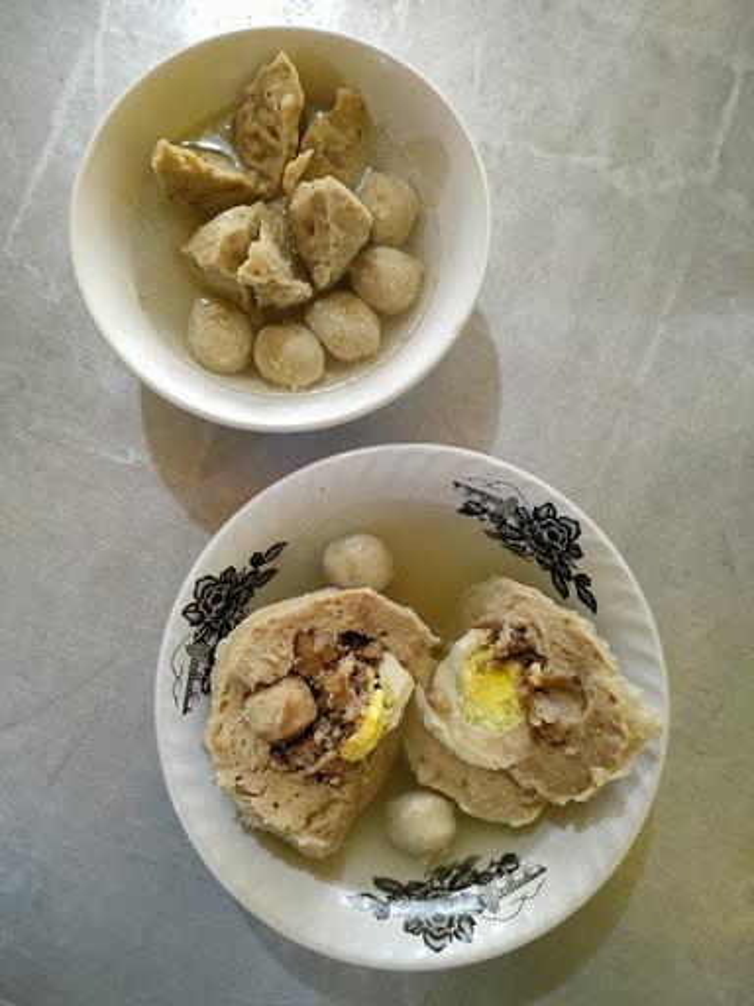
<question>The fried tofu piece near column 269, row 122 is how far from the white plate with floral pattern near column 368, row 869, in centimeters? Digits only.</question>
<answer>28</answer>
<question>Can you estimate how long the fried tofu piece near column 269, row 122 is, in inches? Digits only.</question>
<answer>2</answer>
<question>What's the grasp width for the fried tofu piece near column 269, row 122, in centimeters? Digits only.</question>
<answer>2</answer>
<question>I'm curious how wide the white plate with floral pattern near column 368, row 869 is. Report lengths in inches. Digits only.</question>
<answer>8</answer>
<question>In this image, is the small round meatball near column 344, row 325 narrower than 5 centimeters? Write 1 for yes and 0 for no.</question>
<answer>1</answer>
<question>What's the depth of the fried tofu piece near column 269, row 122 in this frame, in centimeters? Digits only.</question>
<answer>59</answer>
